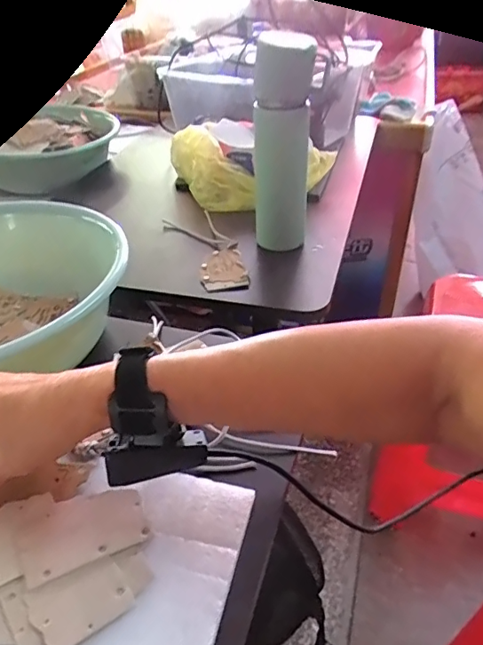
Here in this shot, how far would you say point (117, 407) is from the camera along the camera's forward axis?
1.028ft

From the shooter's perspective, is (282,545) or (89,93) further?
(89,93)

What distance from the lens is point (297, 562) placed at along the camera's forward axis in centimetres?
80.0

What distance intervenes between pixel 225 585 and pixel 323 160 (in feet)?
2.29

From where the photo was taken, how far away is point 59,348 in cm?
48.8

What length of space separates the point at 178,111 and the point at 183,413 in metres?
0.84

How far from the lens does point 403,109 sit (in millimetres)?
1362

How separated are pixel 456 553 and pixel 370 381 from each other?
1016 millimetres

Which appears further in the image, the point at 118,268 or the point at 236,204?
the point at 236,204

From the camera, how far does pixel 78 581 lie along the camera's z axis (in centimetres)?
32.5

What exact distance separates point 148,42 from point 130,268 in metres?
1.27

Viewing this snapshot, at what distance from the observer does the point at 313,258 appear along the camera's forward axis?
2.315ft

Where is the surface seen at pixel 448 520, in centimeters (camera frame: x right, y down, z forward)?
(47.8, 45.5, 116.9)

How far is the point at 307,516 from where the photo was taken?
4.007 ft

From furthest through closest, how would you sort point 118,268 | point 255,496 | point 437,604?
point 437,604, point 118,268, point 255,496

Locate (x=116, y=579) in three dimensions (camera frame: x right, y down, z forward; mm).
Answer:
(-80, 165, 327)

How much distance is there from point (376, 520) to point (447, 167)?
1.22m

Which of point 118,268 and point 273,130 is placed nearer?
point 118,268

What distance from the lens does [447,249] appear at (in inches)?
67.99

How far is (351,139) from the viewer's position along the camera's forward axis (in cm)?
117.9

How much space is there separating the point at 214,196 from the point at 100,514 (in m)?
0.57

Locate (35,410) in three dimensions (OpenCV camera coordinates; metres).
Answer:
(-0.130, 0.055, 0.319)

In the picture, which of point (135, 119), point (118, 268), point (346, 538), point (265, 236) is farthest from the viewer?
point (135, 119)
